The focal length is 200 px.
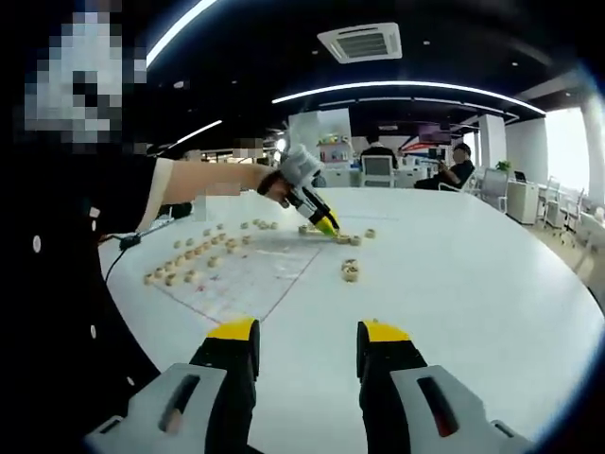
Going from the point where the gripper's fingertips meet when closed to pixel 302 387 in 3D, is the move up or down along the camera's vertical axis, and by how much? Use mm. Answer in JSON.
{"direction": "down", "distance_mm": 80}

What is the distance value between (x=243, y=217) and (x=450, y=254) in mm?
653

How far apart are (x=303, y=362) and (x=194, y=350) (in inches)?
4.84

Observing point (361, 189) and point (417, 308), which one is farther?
point (361, 189)

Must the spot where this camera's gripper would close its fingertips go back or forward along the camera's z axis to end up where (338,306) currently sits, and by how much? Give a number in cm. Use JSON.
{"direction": "forward", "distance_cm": 10.1}

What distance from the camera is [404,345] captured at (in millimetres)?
71

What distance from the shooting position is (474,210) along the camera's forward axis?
534 mm

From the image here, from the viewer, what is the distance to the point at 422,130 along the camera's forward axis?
2.536m

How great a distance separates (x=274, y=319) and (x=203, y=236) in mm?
423

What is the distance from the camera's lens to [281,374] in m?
0.144

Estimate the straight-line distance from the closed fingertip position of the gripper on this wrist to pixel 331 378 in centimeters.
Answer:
7.6

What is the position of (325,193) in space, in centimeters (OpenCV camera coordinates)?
(8.8, -17.8, 101.9)

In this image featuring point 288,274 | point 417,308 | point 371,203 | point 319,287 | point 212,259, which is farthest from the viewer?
point 371,203

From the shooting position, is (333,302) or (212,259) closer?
(333,302)

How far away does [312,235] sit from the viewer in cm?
46.6

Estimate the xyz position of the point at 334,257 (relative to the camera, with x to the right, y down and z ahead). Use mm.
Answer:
(46, 54, 354)

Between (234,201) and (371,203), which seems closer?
(371,203)

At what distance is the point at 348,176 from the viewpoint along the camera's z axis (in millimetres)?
3209

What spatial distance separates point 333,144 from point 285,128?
1.916 meters

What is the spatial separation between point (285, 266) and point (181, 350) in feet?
0.724

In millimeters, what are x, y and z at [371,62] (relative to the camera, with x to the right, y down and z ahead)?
(1073, -2798, 2383)

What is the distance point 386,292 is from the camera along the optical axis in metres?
0.242

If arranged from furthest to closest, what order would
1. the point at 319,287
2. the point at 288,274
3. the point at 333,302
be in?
the point at 288,274
the point at 319,287
the point at 333,302

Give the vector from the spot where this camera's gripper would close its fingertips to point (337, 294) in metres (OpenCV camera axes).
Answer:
(0.026, 0.033, 0.125)

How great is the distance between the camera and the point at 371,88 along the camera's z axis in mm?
3647

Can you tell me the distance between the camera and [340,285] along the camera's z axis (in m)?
0.274

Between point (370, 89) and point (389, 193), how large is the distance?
4.338 meters
